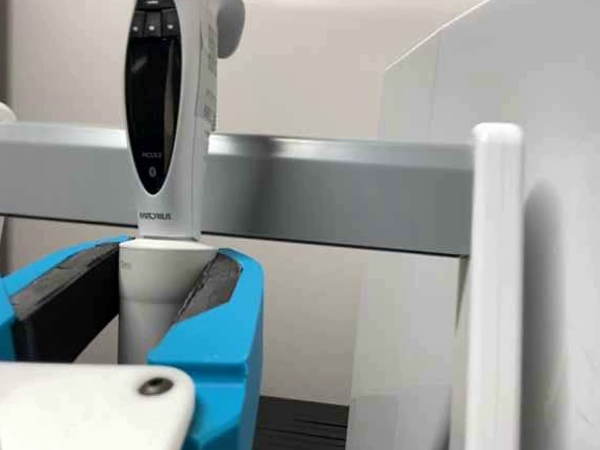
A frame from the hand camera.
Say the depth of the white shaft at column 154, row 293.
11.9 cm

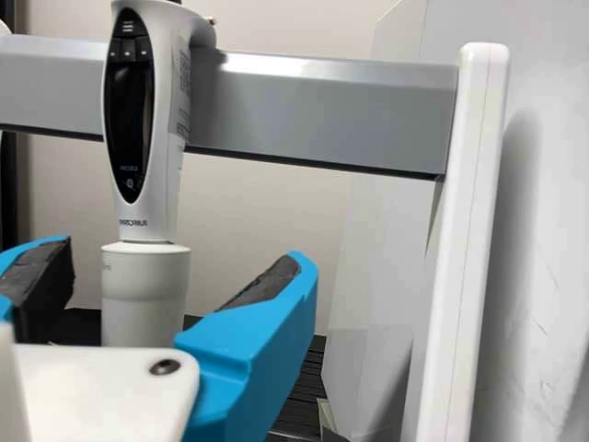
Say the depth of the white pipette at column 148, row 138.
16.9 cm

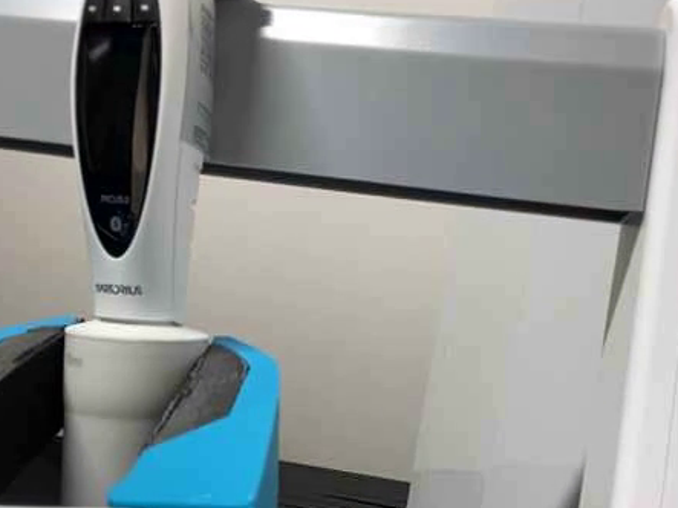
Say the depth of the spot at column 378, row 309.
81.2 cm

